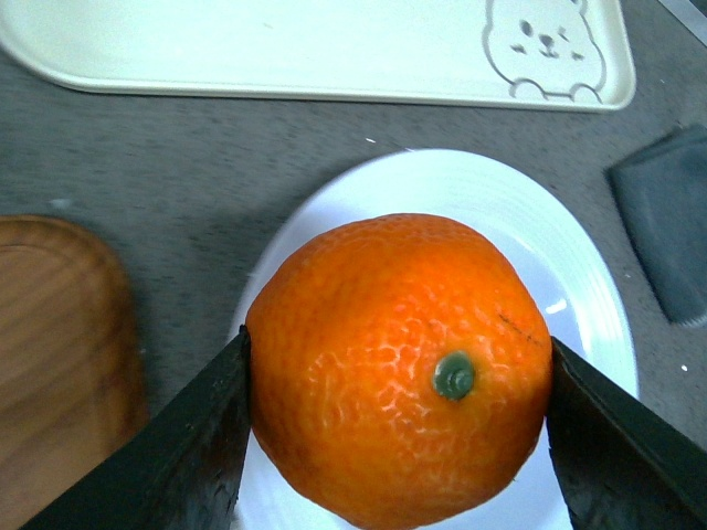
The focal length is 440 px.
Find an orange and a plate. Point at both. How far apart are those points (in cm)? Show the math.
Orange: at (398, 366), depth ≈ 7.6 cm
Plate: at (586, 287), depth ≈ 23.7 cm
Offset across the image ≈ 11.8 cm
Depth offset = 23.7 − 7.6 = 16.1 cm
Straight-line distance = √(offset across the image² + depth offset²) = √(11.8² + 16.1²) = 20.0 cm
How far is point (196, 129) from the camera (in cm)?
19.3
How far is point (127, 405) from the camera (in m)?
0.15
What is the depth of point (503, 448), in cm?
8.2
